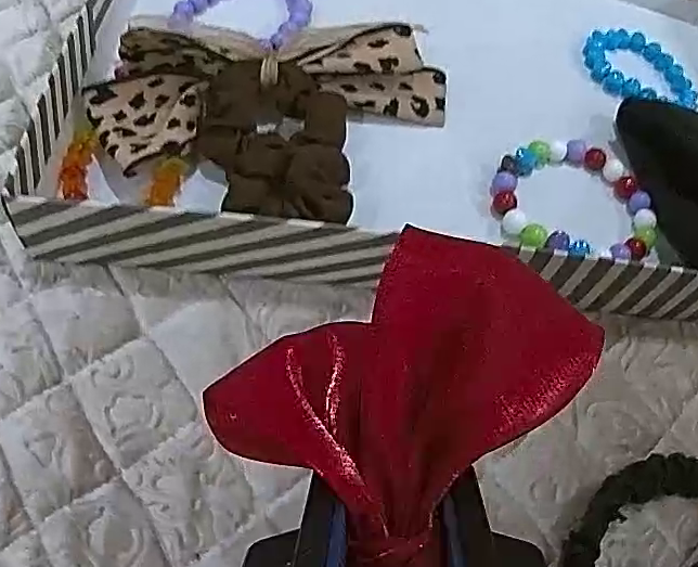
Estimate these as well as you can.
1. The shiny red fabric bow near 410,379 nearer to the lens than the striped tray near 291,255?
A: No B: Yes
B
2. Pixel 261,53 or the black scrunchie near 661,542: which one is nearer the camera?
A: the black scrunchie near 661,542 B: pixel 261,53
A
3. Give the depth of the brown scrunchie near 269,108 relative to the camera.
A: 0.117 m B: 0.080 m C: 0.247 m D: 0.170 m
C
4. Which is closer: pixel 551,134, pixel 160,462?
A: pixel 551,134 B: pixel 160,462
B
